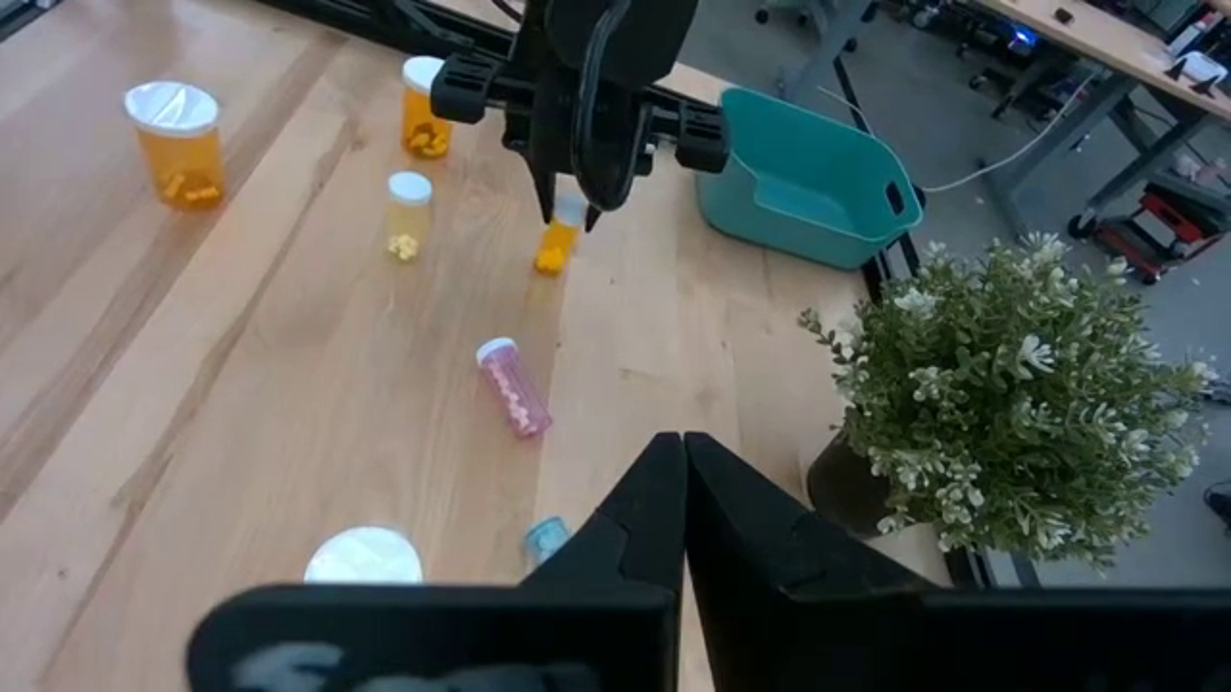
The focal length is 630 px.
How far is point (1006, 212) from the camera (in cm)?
287.4
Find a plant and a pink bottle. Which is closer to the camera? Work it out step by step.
Plant: at (1024, 423), depth ≈ 27.8 cm
Pink bottle: at (497, 356), depth ≈ 39.1 cm
Comparison: 27.8 < 39.1
Answer: plant
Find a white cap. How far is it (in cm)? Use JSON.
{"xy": [174, 108], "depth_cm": 36.3}
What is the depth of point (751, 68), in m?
2.887
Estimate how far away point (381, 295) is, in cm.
41.3
